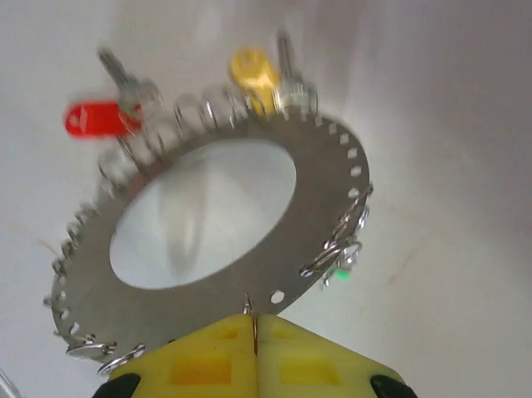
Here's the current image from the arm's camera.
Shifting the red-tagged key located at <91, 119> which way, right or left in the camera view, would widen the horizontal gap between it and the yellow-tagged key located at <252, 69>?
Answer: Left
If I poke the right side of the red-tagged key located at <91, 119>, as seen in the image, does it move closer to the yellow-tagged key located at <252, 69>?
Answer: No
